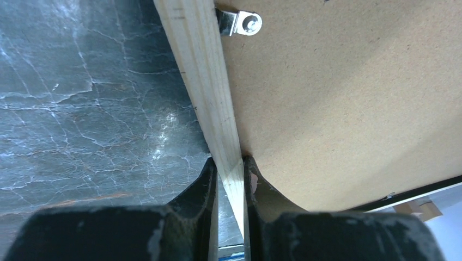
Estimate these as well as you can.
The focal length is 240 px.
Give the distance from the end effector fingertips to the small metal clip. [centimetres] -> 8.5 centimeters
